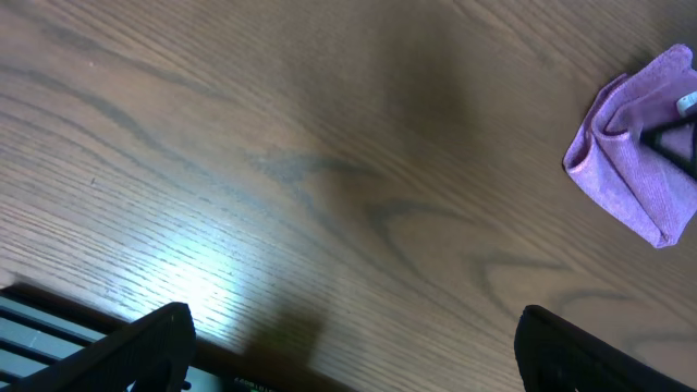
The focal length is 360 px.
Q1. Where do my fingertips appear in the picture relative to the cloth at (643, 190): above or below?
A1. Below

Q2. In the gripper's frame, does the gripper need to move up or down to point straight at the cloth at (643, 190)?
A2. Down

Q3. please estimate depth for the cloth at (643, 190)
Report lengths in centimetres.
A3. Roughly 35.5 cm

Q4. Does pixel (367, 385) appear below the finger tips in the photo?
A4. Yes

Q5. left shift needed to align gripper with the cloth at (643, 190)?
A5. No

